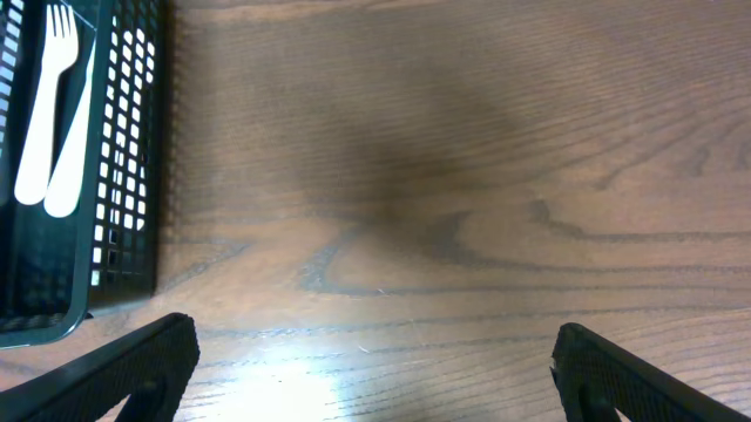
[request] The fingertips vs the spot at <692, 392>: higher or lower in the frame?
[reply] higher
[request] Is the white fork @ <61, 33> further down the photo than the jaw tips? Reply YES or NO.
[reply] NO
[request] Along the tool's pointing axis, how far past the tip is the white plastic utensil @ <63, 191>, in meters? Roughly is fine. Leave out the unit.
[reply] 0.19
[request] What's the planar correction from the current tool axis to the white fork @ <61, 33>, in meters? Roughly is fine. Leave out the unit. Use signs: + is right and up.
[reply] -0.25, 0.07
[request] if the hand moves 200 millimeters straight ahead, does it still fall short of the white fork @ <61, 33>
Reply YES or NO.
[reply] YES
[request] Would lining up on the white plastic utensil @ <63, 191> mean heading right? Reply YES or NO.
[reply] NO
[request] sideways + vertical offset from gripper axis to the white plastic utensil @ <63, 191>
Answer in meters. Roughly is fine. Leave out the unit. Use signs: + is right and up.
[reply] -0.23, -0.03
